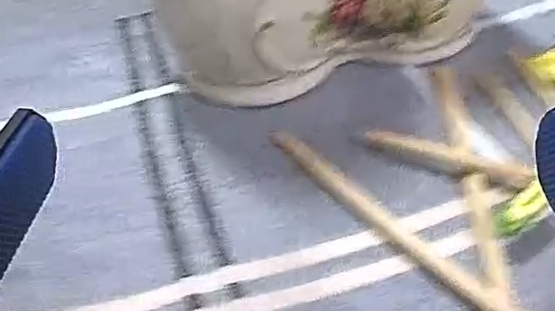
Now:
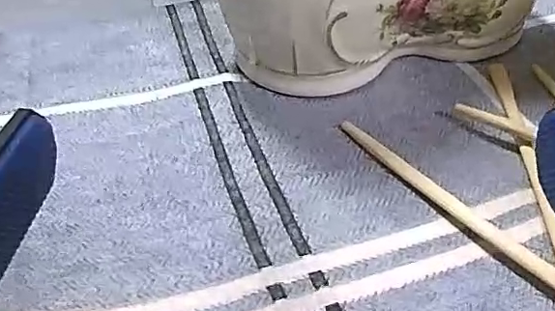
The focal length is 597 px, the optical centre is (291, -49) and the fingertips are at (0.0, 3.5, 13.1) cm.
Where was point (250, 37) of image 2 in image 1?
[185, 49]
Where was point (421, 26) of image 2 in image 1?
[357, 32]
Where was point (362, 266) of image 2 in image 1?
[280, 278]
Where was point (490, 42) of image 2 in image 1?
[436, 46]
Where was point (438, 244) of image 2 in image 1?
[359, 257]
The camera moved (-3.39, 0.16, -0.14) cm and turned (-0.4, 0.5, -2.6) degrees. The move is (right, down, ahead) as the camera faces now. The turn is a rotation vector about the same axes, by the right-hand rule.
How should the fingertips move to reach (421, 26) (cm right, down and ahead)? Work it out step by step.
Match in image 1: (357, 32)
Lens distortion: small
Without the rotation = (357, 32) rotated by (0.4, -0.5, 2.6) degrees = (348, 30)
Disparity in x = 348 - 421 = -73 px
Pixels from centre = 348 - 291 = 57 px
Depth = (focal length * move right - pixels from centre * move ahead) / disparity = (597 * (-3.39) - 57 * (-0.14)) / (-73) = (-2023.83 - (-7.98)) / (-73) = -2015.85 / (-73) = 27.6 cm
Right of the camera = (x - centre x) * depth / focal length = (421 - 291) * 27.6 / 597 = 6.0 cm
Down from the camera = (y - centre y) * depth / focal length = (26 - (-49)) * 27.6 / 597 = 3.5 cm
From the fingertips = (right, down, depth) - fingertips = (6.0, 3.5, 27.6) - (0.0, 3.5, 13.1) = (6.0, 0.0, 14.5) cm
Between the fingers? no
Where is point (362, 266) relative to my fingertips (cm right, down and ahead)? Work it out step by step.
Match in image 1: (280, 278)
Lens distortion: too large to triangulate
Estimated depth ~ 17.9 cm
Right of the camera ~ 2.4 cm
Down from the camera ~ 10.5 cm
From the fingertips = (right, down, depth) - fingertips = (2.4, 10.5, 17.9) - (0.0, 3.5, 13.1) = (2.4, 7.0, 4.8) cm
Between the fingers? no
